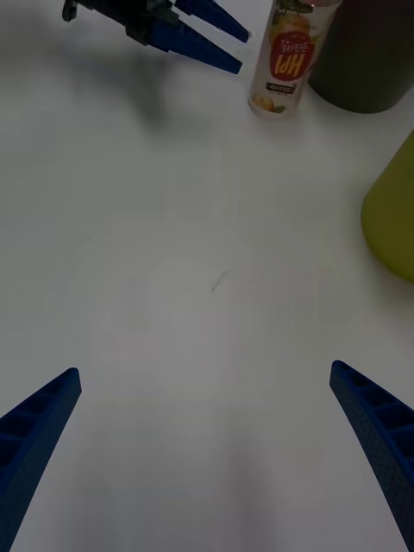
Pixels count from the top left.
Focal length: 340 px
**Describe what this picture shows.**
A wrist camera looks down at a white surface, with blue gripper fingers at the lower edges, another blue gripper at the upper left, and a drink container with a red and orange label near a dark object and a yellow-green object on the right.

**Give me the range from the camera to the bottle near (x=287, y=56). Report lengths in centimetres. Return JSON.**
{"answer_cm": 36.4}

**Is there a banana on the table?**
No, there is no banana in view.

**How far is the bottle near (x=287, y=56) away from the spot at (x=166, y=46) (centimetres)? Return JSON.**
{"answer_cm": 14.0}

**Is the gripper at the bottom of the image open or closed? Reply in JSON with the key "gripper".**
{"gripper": "open"}

**Now find how far the spot at (x=223, y=67) is from the spot at (x=377, y=178). Report lengths in centimetres. Return JSON.**
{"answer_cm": 20.7}

**Tell which is farther away: the spot at (x=322, y=111) or the spot at (x=223, y=67). Return JSON.**
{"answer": "spot at (x=322, y=111)"}

